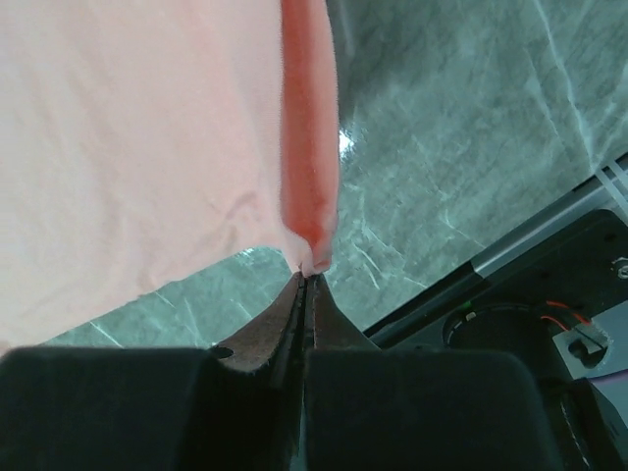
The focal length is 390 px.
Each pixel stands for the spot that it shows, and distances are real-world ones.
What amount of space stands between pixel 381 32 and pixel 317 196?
80 mm

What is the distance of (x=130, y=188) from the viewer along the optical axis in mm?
231

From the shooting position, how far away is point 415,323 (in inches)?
11.03

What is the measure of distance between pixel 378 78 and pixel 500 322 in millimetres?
162

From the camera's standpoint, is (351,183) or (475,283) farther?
(475,283)

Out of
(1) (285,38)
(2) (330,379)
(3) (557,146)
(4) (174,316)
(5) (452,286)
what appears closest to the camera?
(2) (330,379)

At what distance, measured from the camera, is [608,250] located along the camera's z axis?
0.223m

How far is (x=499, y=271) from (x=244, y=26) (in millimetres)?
203

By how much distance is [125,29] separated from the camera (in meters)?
0.180

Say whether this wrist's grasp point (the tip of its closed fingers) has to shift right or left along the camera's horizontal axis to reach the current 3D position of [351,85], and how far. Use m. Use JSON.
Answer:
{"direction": "right", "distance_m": 0.020}

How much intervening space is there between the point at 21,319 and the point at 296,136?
279 mm

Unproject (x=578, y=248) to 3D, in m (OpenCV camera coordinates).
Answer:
(0.150, 0.009, 0.224)

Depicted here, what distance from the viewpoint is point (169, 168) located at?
22.1 cm

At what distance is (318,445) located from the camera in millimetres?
29

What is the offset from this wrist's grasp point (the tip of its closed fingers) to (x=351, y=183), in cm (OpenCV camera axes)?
(2.2, -4.7, 7.1)

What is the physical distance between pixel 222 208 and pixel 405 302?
0.141 meters

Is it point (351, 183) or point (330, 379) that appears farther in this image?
point (351, 183)

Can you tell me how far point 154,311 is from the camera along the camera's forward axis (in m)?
0.296

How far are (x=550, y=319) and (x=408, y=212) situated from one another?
0.128 metres

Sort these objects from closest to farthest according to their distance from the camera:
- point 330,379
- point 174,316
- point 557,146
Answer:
point 330,379 < point 557,146 < point 174,316

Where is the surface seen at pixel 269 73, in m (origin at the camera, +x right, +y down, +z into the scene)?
(-0.024, -0.075, 0.179)

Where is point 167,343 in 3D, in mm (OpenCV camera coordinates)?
(-128, 91, 318)

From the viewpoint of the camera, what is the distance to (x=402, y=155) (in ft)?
0.683

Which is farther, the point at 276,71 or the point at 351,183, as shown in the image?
the point at 351,183

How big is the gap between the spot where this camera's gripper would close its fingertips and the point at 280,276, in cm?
11.9

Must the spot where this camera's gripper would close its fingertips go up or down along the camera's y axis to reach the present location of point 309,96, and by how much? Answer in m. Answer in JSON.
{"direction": "up", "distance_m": 0.081}

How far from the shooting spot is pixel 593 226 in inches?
8.43
